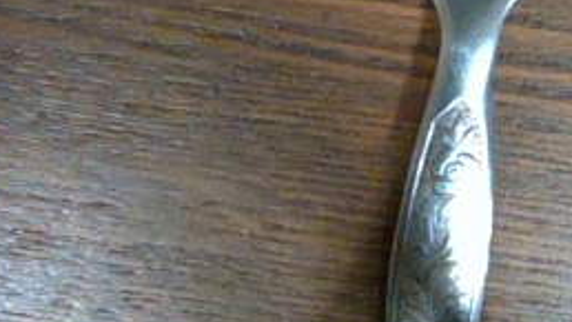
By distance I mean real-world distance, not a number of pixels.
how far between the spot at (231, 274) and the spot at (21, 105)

3 centimeters

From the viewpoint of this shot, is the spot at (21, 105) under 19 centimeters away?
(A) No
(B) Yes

B

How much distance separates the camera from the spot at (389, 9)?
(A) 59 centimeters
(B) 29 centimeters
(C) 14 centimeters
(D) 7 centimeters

D

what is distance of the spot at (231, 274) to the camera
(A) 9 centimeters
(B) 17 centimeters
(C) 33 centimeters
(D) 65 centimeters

A

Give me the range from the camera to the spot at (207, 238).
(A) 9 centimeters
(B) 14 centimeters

A

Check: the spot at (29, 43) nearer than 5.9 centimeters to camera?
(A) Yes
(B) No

B

